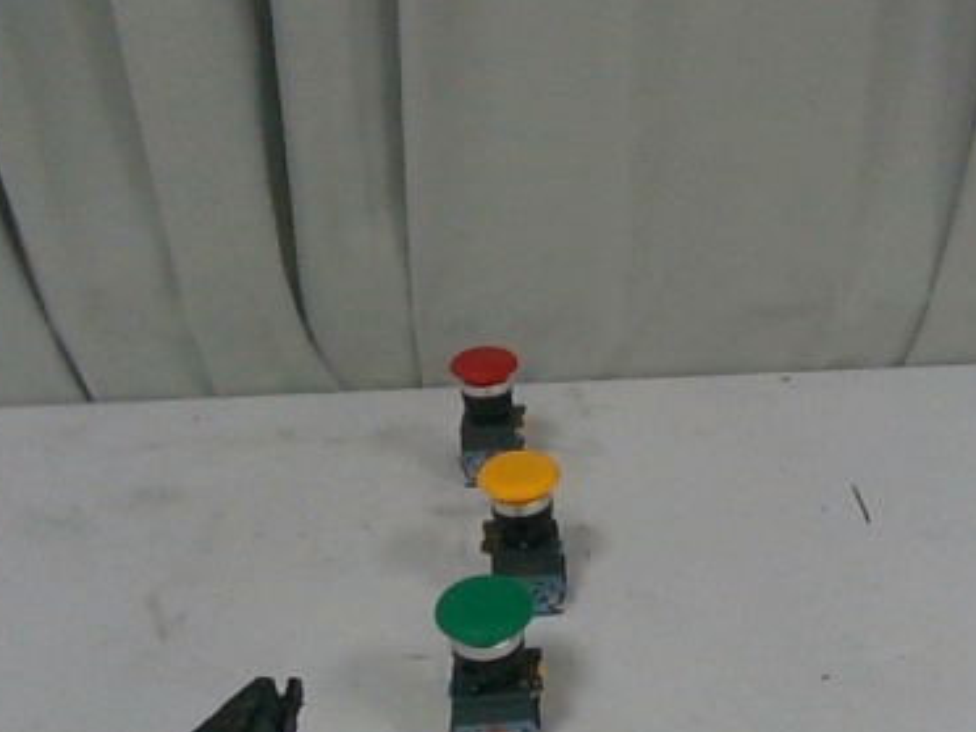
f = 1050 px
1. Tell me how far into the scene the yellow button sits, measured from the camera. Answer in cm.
48.0
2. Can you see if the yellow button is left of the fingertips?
yes
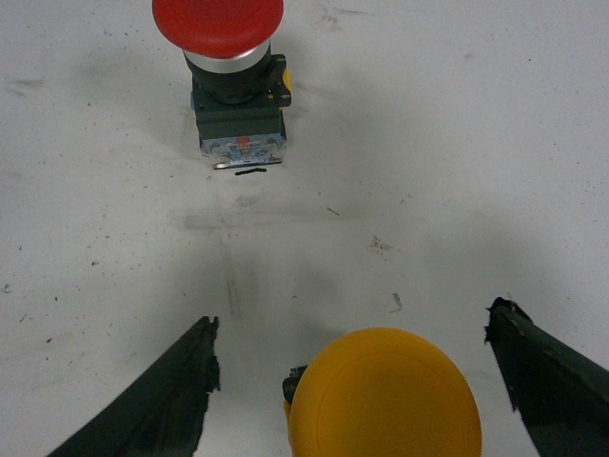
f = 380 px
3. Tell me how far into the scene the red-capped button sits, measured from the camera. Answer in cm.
11.1
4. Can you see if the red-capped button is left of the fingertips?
yes
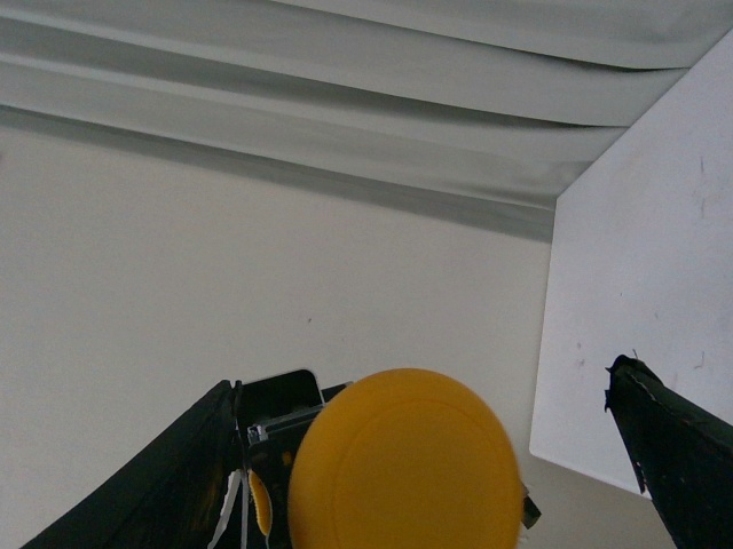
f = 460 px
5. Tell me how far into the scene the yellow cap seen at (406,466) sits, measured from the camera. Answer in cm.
7.1
